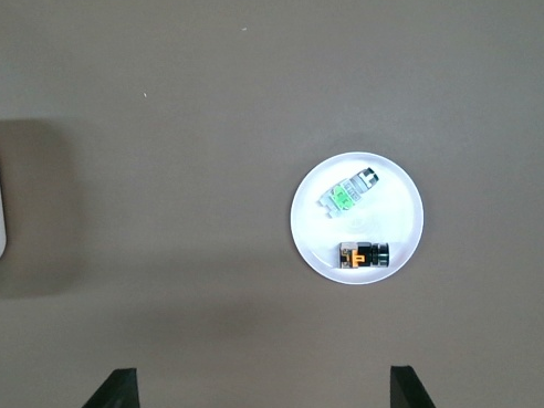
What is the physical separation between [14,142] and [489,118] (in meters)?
0.676

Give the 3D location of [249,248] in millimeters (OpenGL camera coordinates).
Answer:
(-32, -64, -617)

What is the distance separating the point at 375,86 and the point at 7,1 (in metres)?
0.530

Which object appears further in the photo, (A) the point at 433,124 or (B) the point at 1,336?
(B) the point at 1,336

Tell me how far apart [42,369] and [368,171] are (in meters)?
0.562

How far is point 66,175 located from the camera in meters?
0.629

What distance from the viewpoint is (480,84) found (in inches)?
23.09

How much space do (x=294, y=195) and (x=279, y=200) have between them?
0.023 meters

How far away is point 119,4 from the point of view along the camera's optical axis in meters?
0.614

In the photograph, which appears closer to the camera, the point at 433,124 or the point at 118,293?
the point at 433,124

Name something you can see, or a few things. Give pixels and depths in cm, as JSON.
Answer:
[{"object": "orange switch", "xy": [364, 252], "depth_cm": 57.8}, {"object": "small white plate", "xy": [401, 208], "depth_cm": 59.7}]

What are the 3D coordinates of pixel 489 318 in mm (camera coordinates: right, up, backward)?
(316, -167, -598)

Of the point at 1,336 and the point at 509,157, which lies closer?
the point at 509,157

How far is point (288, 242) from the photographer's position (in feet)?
2.012

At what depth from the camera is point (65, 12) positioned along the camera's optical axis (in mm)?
619

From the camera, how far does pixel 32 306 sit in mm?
640

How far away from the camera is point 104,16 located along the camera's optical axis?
616 mm

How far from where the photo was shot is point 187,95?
613 mm
